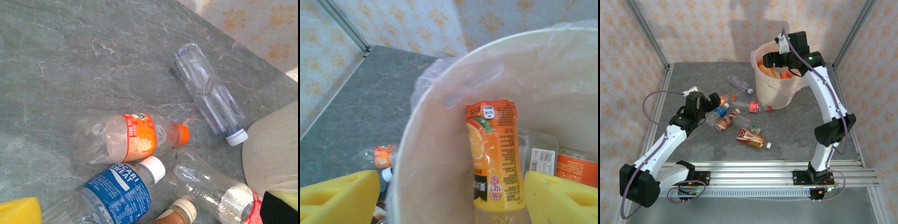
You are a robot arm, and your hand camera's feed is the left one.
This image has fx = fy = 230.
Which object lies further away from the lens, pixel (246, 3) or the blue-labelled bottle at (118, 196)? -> Pixel (246, 3).
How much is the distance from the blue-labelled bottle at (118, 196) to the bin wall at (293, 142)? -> About 26.3 centimetres, straight-line.
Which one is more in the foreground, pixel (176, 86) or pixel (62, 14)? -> Pixel (62, 14) is closer.
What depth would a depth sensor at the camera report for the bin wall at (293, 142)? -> About 32.0 centimetres from the camera.
